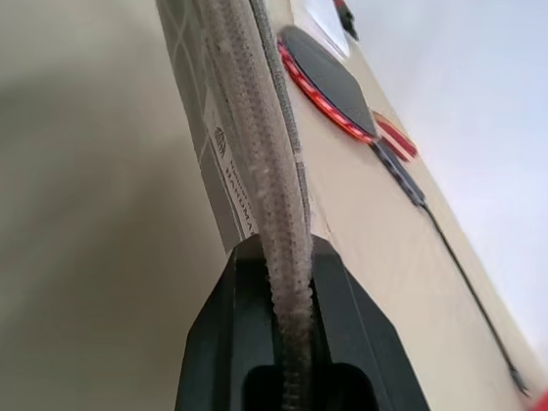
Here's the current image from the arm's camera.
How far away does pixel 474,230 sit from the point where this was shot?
58.7 centimetres
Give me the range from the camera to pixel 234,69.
6.5 centimetres
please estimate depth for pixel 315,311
6.3 centimetres
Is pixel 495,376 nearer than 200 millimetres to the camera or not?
no
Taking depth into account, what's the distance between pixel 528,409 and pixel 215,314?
45.2 centimetres
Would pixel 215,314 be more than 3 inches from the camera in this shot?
no
